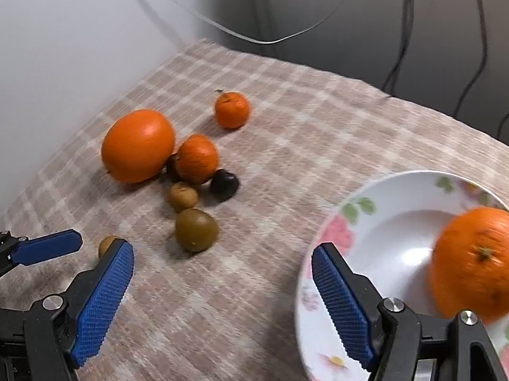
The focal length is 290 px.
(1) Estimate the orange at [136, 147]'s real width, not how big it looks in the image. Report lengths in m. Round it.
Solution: My estimate is 0.08 meters.
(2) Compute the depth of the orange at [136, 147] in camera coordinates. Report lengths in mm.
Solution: I'd say 267 millimeters.
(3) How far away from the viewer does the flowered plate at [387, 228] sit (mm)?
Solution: Depth: 177 millimeters.
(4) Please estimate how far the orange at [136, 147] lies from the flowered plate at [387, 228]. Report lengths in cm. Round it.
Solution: approx 23 centimeters
